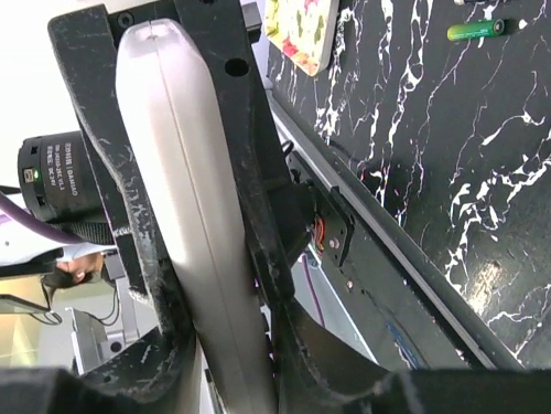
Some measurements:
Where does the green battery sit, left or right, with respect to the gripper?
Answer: right
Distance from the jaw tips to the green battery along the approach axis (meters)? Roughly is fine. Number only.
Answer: 0.21
